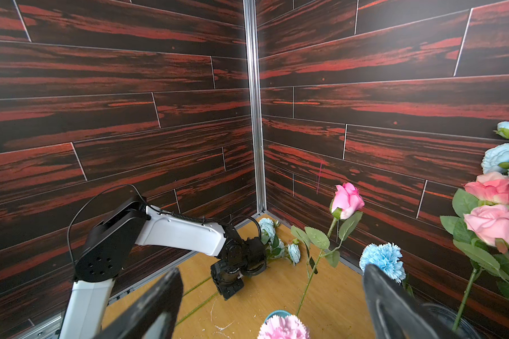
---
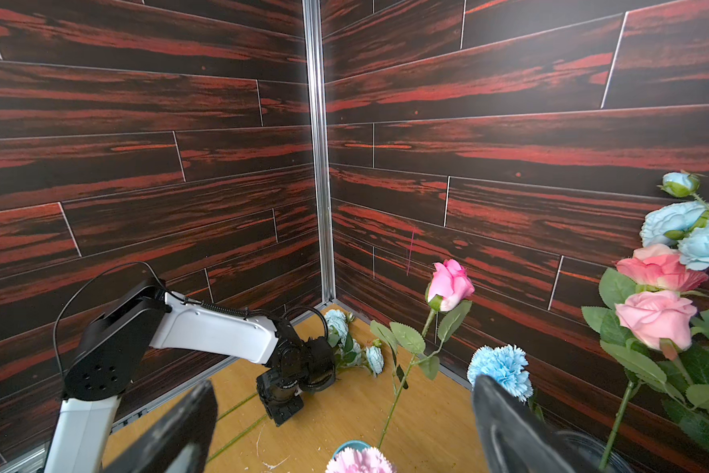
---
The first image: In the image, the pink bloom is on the right.
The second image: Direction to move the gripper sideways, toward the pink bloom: right.
